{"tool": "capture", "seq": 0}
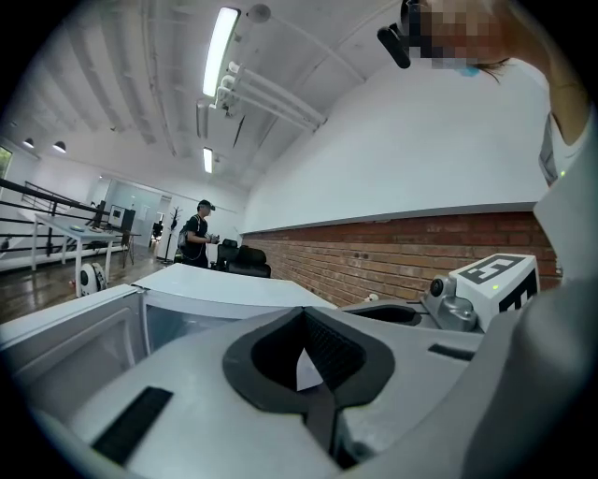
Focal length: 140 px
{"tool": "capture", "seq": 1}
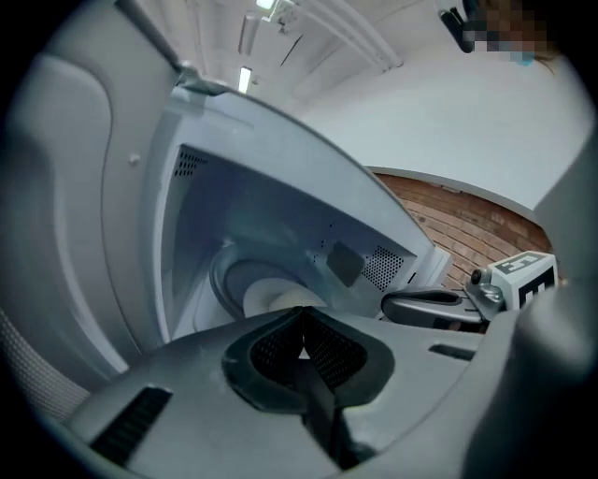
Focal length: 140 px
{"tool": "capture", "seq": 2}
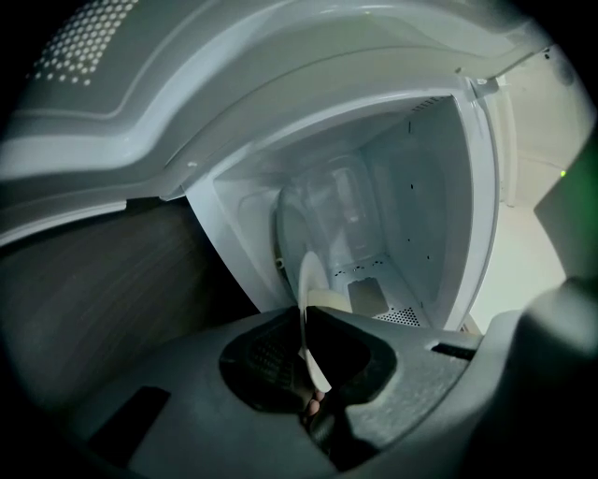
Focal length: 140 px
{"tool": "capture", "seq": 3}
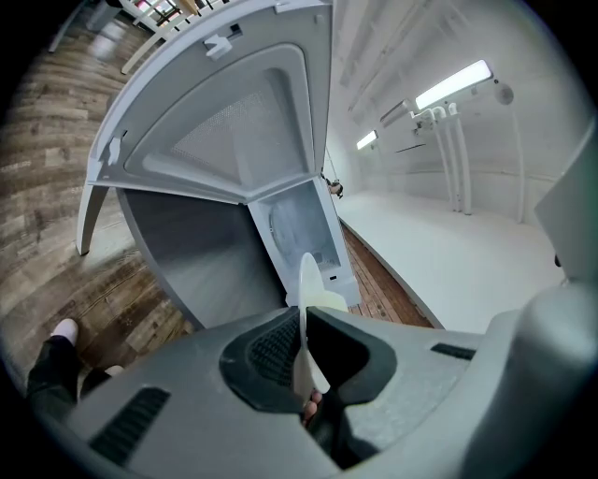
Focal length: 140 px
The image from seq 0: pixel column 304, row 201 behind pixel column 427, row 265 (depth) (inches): 36
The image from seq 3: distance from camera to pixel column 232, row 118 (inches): 4
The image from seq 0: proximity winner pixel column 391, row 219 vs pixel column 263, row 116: pixel column 391, row 219
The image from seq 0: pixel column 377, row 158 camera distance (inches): 32
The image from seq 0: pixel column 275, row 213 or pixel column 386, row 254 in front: pixel column 386, row 254
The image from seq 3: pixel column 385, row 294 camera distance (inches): 39
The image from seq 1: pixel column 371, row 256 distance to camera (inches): 10
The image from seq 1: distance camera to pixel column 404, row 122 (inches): 28
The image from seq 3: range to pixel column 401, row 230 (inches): 60
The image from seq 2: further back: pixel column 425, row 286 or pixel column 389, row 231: pixel column 389, row 231
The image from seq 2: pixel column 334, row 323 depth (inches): 3
